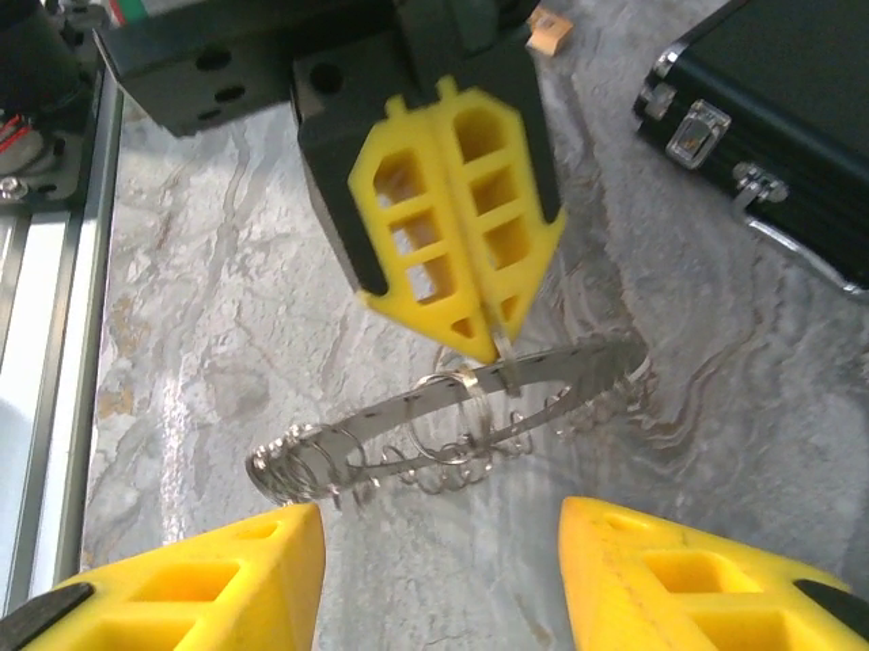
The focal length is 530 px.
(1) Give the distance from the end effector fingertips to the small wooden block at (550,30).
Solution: approx. 436 millimeters
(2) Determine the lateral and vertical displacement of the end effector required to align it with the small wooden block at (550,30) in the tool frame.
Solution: right by 92 millimeters; up by 107 millimeters
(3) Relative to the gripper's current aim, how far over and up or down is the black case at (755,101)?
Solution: right by 192 millimeters; up by 60 millimeters
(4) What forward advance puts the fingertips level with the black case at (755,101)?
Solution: approx. 274 millimeters
